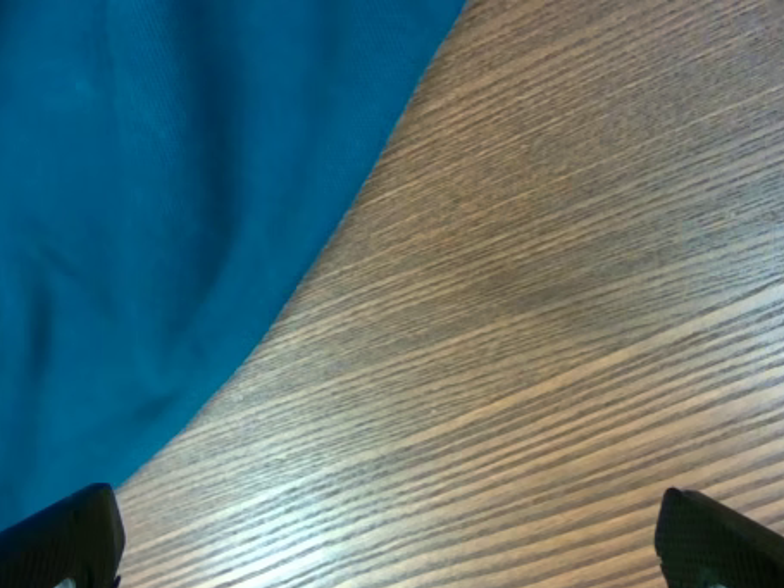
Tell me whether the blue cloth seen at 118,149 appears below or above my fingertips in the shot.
above

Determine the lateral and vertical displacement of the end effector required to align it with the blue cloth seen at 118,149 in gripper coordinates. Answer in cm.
8.7 cm left, 4.5 cm up

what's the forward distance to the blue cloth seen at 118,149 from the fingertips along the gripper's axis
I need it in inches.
4.0 in

